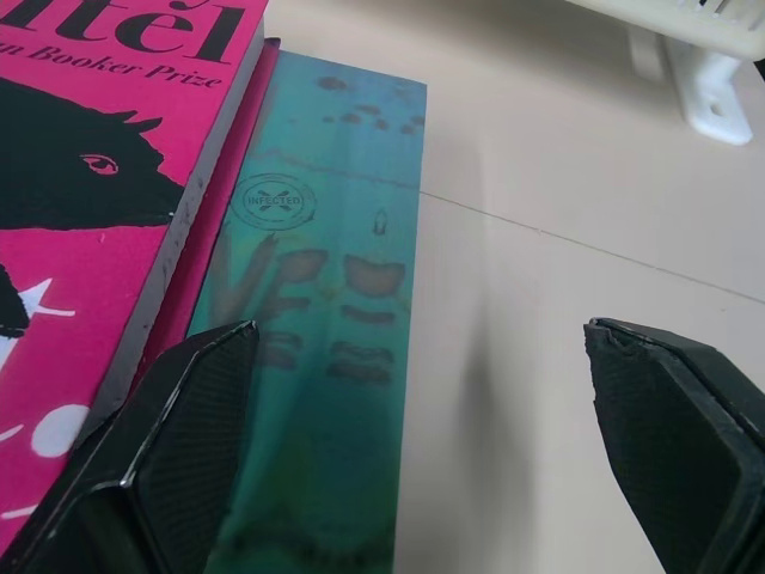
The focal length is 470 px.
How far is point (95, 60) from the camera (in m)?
0.121
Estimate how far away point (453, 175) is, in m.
0.224
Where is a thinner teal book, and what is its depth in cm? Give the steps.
Pixel: (322, 358)
Edges: (195, 308), (409, 323)
Apparent size = sqrt((409 - 195)^2 + (323 - 308)^2) = 215 px
True size ≈ 5.4 cm
Depth = focal length * true size / apparent size = 470 * 5.4 / 215 = 11.8 cm
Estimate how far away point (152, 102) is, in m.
0.114
